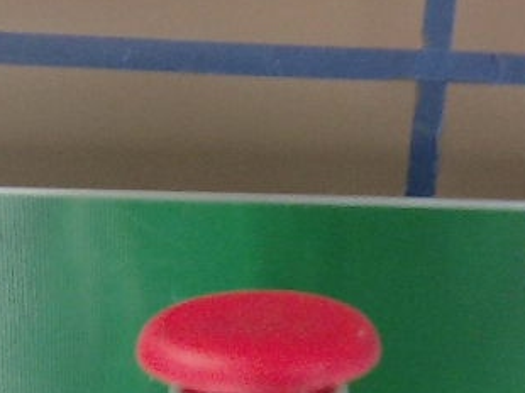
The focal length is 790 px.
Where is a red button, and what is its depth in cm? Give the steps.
Position in the image: (244, 351)
Opposite edges: (139, 360), (379, 345)
Span in pixels = sqrt((379 - 139)**2 + (360 - 345)**2) = 240 px
Real span ~ 4.2 cm
Distance from the camera = focal length * real span / span in pixels = 790 * 4.2 / 240 = 13.8 cm
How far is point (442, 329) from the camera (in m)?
0.203
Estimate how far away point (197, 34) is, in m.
0.253
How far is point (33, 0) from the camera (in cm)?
25.1
